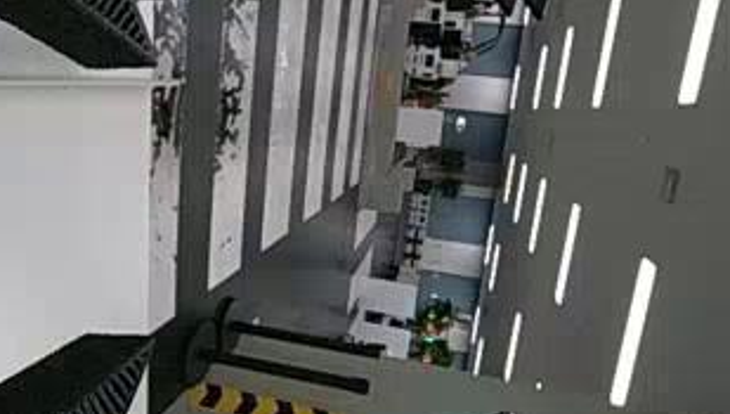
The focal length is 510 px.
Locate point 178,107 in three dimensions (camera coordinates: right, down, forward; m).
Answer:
(-0.770, -0.409, 2.065)

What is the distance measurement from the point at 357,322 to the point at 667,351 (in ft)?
15.877

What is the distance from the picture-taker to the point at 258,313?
3444mm

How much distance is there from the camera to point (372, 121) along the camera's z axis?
6850 millimetres

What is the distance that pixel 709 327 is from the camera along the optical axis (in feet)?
9.945

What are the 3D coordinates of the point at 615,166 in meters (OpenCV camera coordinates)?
(2.448, -0.396, 5.142)

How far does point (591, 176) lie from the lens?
5.880m

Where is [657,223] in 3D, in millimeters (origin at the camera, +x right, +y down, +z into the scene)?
(2197, 124, 3958)

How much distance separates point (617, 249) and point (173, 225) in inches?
157.33

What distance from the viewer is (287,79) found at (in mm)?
3319

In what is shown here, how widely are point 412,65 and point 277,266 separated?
20.280 feet

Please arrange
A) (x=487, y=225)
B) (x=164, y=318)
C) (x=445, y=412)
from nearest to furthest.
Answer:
1. (x=164, y=318)
2. (x=445, y=412)
3. (x=487, y=225)

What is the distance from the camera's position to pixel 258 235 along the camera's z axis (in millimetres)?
3219

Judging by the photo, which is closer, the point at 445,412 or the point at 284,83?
the point at 445,412

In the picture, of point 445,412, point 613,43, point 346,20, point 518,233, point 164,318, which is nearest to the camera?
point 164,318

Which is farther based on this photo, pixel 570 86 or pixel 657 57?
pixel 570 86

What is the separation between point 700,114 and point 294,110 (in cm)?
273.9

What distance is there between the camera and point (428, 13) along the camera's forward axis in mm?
8787

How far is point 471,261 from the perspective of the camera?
47.162 feet

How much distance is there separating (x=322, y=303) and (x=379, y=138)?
2621mm

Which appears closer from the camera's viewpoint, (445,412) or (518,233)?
(445,412)

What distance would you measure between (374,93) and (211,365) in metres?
4.854

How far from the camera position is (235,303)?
296.2 cm
